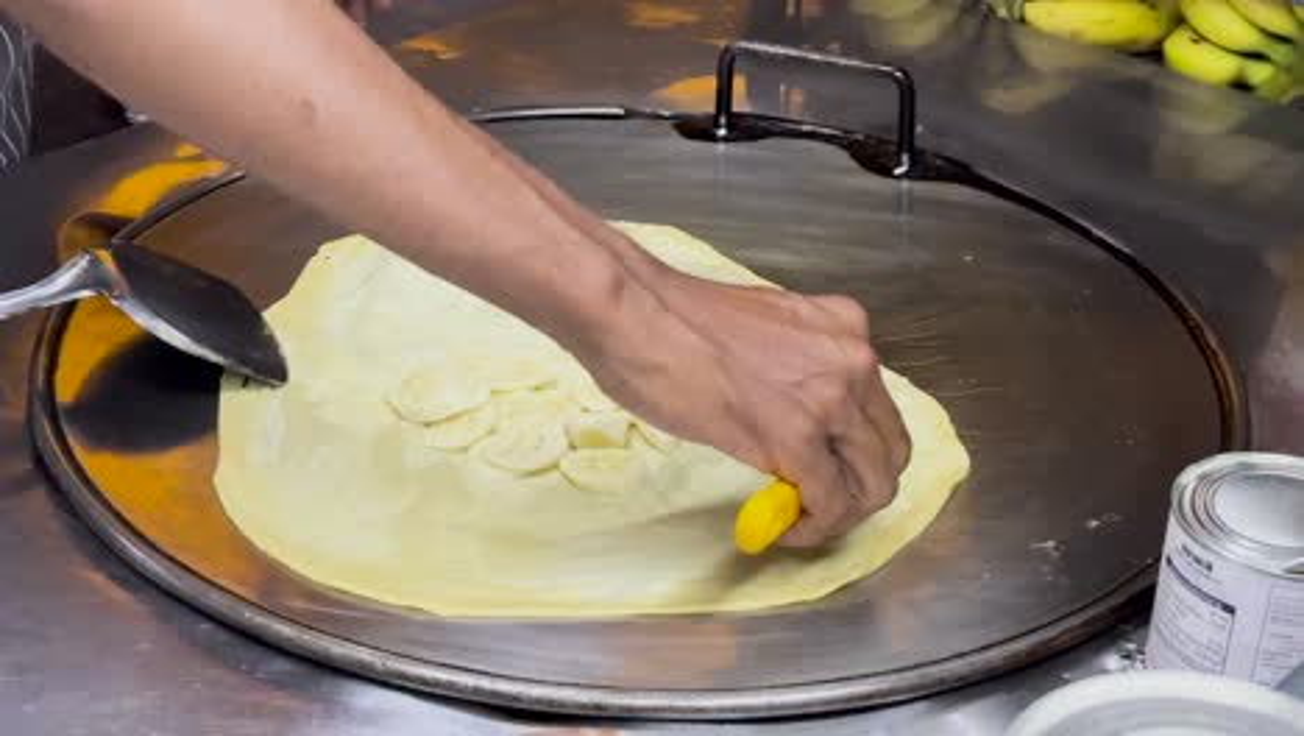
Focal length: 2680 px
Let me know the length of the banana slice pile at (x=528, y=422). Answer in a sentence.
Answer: The estimated length of the banana slice pile at (x=528, y=422) is 13cm.
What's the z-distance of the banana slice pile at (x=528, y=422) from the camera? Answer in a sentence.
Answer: The banana slice pile at (x=528, y=422) sits 127cm from the camera.
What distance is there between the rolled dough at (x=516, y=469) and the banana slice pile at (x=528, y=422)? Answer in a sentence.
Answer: The vector from the rolled dough at (x=516, y=469) to the banana slice pile at (x=528, y=422) has a length of 4cm.
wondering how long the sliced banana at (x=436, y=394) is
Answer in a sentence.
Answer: The estimate for the length of the sliced banana at (x=436, y=394) is 5cm.
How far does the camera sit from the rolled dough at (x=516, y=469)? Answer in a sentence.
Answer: The rolled dough at (x=516, y=469) has a depth from the camera of 124cm.
